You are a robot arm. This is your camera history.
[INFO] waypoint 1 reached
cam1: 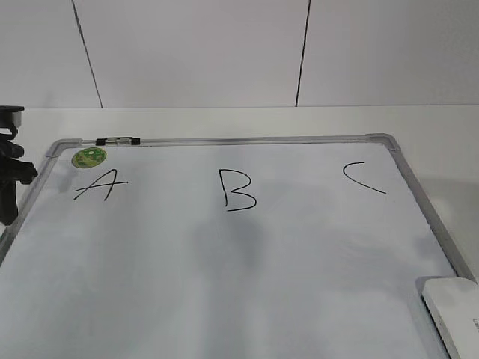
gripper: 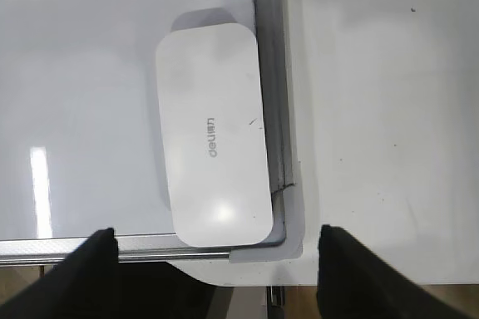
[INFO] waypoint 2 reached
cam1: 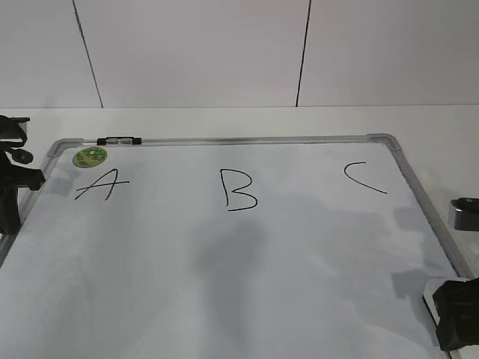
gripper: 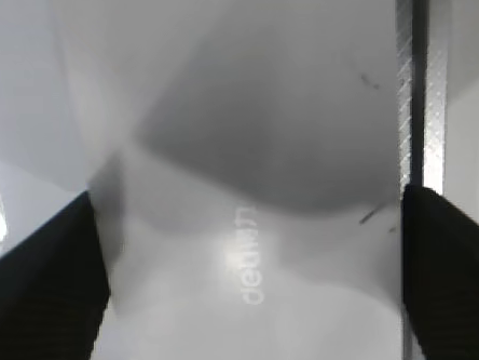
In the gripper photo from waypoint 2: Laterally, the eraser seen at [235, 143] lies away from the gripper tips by 0.4 centimeters to the left.
